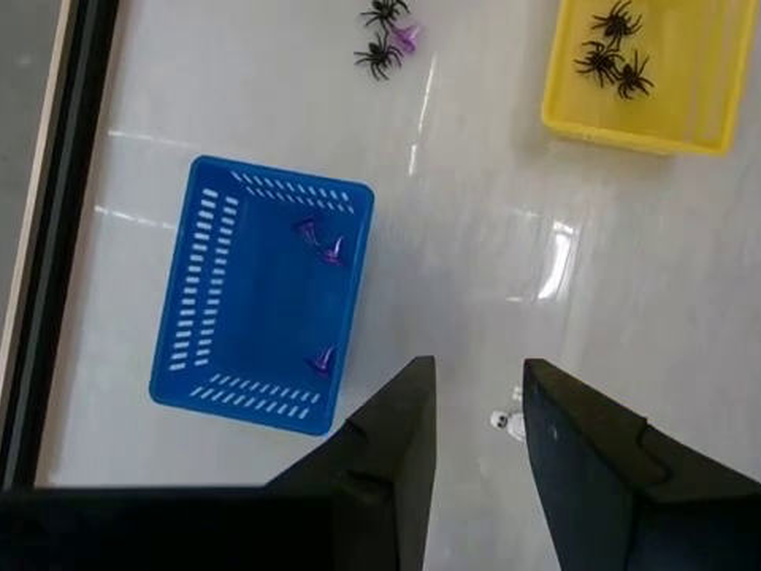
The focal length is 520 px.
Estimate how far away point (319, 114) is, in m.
0.364
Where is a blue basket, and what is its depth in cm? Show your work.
Location: (200, 302)
Opposite edges: (238, 419), (285, 169)
Size in pixels = √((285 − 238)² + (419 − 169)²) = 254 px
Real size ≈ 15.3 cm
Distance from the camera = focal length × real size ÷ size in pixels = 520 × 15.3 ÷ 254 = 31.3 cm
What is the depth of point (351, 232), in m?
0.358
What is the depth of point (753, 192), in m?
0.355
